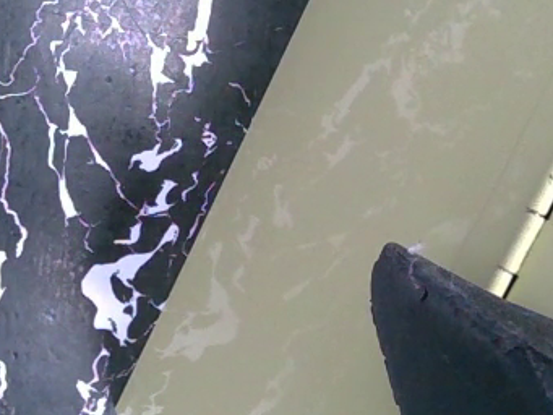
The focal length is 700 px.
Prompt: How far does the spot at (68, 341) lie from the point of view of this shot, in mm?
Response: 298 mm

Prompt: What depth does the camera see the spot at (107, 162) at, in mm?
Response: 284 mm

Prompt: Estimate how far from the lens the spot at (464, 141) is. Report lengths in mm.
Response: 170 mm

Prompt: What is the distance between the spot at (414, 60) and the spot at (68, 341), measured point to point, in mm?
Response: 188 mm

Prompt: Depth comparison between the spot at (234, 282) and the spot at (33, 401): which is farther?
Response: The spot at (33, 401)

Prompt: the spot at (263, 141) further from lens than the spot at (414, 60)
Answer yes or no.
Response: Yes

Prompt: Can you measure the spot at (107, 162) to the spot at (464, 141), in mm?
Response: 161 mm

